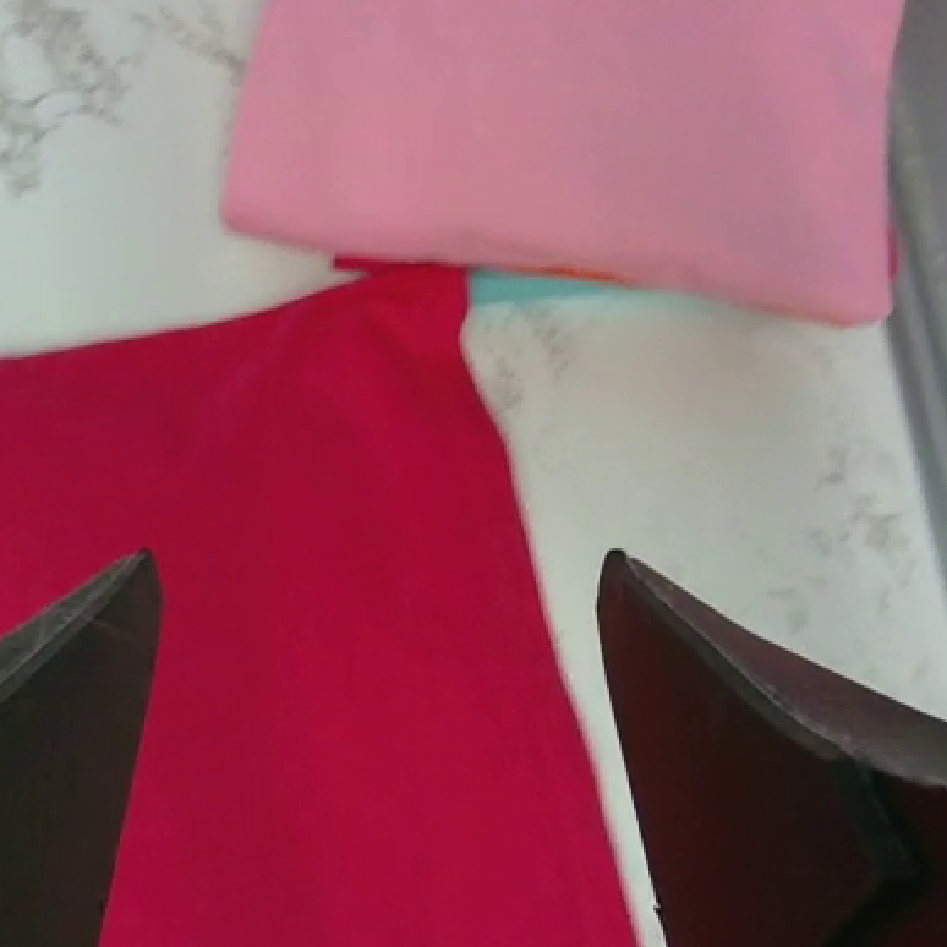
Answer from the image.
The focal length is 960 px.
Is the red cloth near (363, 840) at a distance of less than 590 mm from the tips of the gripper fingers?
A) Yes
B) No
A
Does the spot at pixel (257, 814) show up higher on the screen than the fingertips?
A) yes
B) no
B
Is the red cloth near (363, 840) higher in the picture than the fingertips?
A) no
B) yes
A
